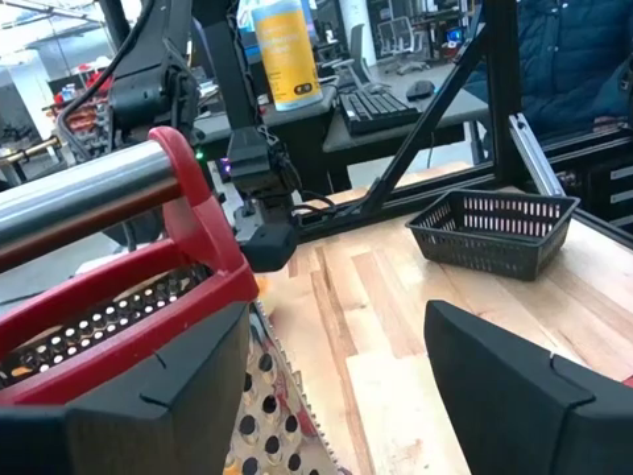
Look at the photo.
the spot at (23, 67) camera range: 400.3 centimeters
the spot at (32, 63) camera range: 403.8 centimeters
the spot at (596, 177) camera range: 66.5 centimeters
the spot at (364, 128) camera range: 91.5 centimeters
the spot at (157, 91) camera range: 36.9 centimeters
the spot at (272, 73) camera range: 90.6 centimeters
